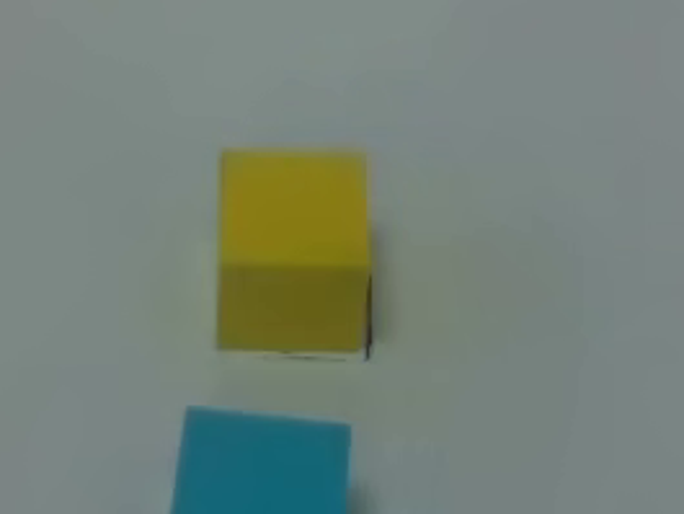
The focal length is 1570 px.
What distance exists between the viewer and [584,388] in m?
0.441

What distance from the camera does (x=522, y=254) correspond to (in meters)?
0.471

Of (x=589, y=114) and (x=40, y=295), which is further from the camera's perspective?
(x=589, y=114)

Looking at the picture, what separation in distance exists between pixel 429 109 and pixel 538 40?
0.053 m

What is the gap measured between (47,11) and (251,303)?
151 millimetres

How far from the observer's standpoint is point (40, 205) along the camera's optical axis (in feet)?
1.519

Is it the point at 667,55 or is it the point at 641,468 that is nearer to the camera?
the point at 641,468

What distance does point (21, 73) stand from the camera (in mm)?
498

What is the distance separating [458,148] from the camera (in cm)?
49.7

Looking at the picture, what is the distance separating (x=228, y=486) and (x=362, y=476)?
56mm

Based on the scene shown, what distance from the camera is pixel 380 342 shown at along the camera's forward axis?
444 millimetres

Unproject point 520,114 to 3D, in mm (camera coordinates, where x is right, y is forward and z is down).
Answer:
(57, 510, -45)

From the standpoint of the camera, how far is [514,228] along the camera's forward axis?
0.477m

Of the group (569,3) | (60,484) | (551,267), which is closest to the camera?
(60,484)

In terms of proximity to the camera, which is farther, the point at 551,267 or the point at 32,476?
the point at 551,267

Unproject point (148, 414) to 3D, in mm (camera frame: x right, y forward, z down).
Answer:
(-52, 419, 42)

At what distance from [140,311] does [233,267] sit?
0.141 ft

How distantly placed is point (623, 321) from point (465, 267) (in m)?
0.048

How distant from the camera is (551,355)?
44.7cm

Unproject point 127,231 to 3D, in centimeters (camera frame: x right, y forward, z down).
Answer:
(-6.3, 46.1, -0.8)

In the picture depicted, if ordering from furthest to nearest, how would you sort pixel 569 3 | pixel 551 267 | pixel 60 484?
pixel 569 3 → pixel 551 267 → pixel 60 484

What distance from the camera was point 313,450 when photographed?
378mm

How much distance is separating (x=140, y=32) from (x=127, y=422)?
0.154 metres
